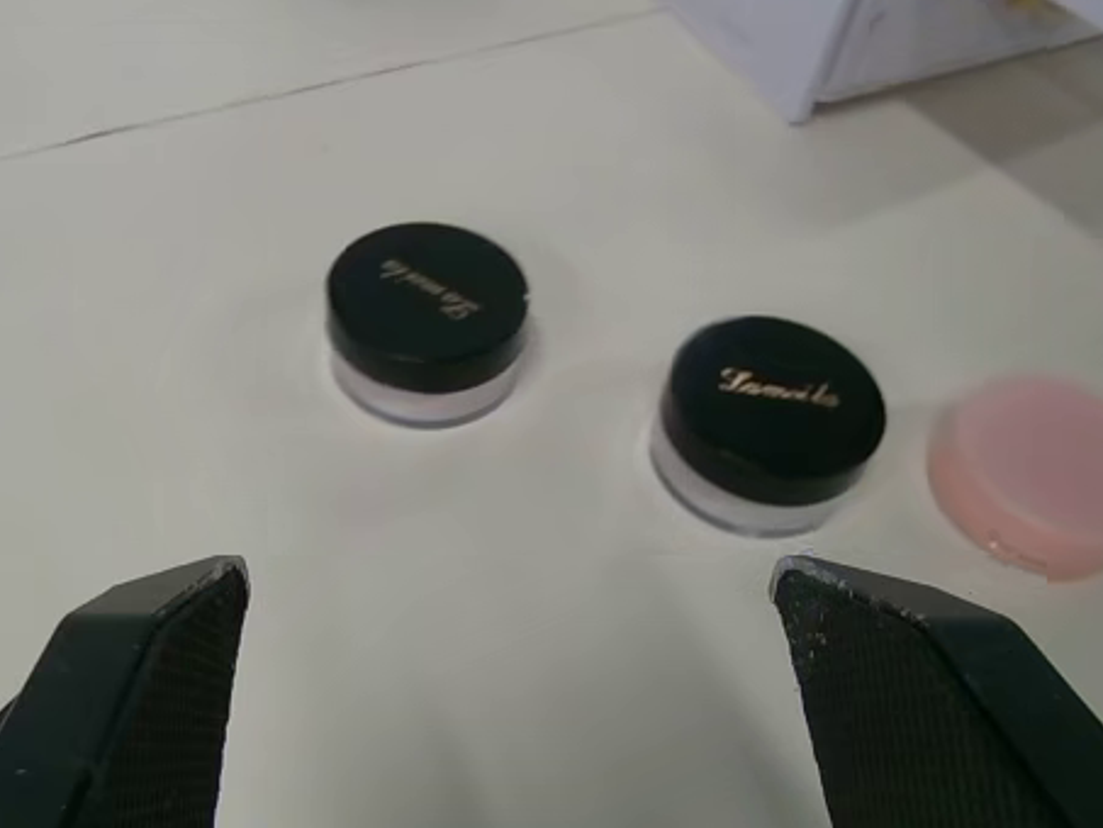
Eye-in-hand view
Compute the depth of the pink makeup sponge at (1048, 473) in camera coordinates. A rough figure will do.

0.24 m from the camera.

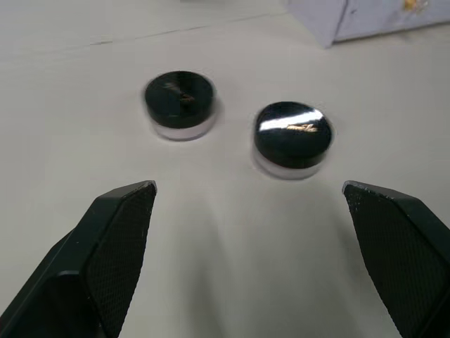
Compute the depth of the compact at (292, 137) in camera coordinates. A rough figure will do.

0.18 m from the camera.

